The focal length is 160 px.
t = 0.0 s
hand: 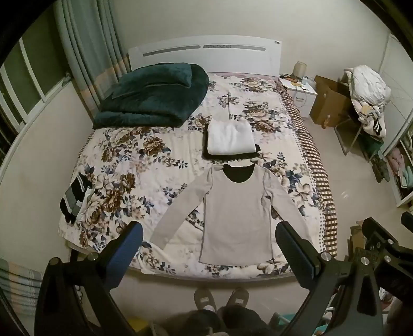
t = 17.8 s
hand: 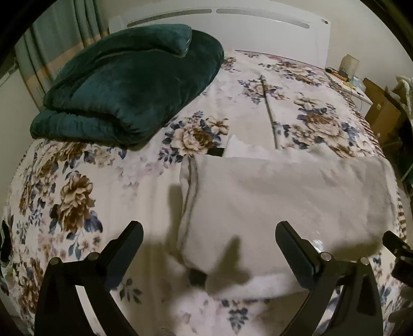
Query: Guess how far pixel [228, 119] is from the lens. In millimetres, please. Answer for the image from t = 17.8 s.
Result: 423 millimetres
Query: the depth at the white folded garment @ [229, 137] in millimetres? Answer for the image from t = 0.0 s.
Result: 842 millimetres
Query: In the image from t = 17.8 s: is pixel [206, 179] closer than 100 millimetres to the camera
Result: no
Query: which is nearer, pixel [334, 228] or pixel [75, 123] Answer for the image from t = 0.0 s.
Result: pixel [334, 228]
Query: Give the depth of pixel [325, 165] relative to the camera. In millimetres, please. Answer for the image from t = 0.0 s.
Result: 1392 millimetres
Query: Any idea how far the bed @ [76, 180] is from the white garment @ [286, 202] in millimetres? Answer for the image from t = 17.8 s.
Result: 451 millimetres
